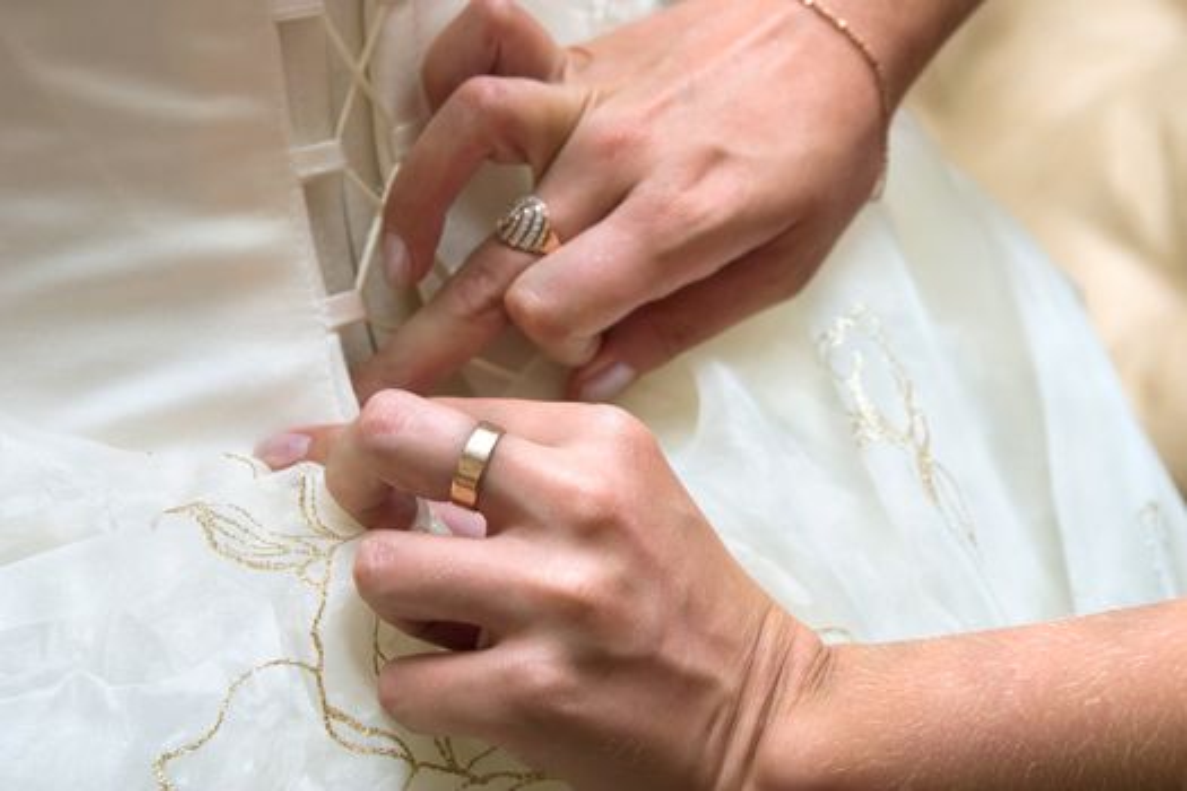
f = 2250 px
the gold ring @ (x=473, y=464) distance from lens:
46.3 cm
